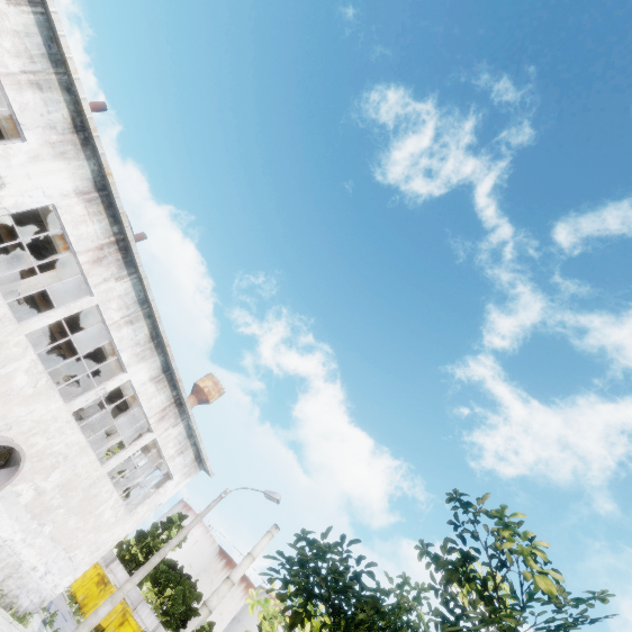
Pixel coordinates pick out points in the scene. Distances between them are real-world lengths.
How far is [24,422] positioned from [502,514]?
54.3 ft

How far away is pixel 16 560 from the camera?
1539 cm

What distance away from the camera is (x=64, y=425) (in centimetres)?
1515

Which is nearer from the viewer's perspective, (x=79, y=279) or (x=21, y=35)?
(x=21, y=35)

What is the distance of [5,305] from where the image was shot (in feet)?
40.2

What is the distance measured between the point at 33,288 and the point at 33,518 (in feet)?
32.0

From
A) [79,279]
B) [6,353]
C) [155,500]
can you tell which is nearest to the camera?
[6,353]

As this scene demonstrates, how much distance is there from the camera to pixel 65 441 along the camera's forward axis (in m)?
15.4

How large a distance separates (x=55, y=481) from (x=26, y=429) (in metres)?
3.17

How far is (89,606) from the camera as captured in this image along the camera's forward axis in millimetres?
28826

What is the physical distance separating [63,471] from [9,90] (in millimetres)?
14623

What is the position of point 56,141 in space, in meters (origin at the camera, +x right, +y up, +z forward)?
(-8.78, 5.92, 11.89)

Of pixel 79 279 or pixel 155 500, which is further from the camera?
pixel 155 500

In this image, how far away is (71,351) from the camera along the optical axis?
104ft

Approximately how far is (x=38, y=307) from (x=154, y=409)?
51.2 ft

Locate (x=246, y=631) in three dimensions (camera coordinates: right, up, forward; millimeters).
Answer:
(-6656, -29791, 34959)

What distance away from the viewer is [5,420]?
1338 cm

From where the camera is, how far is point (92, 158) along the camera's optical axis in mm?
12842

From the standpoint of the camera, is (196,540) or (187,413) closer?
(187,413)

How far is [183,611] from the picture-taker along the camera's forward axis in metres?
37.0

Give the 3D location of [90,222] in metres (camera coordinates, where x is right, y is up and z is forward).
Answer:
(-8.58, 3.59, 13.45)

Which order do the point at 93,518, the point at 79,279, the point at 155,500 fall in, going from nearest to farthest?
the point at 79,279, the point at 93,518, the point at 155,500

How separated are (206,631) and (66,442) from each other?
134 feet
